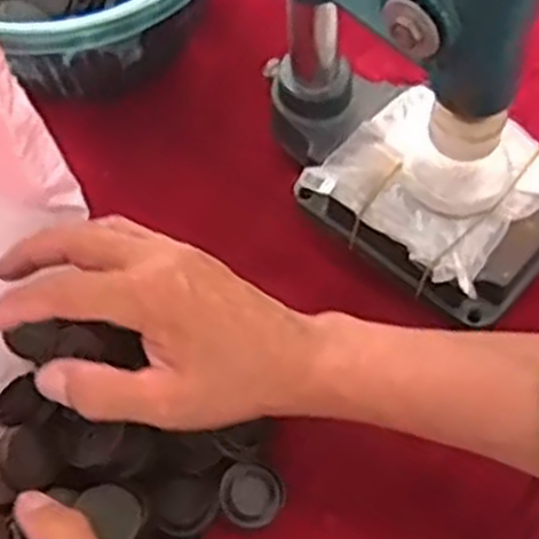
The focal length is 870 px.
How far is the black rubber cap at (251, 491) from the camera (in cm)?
44.9
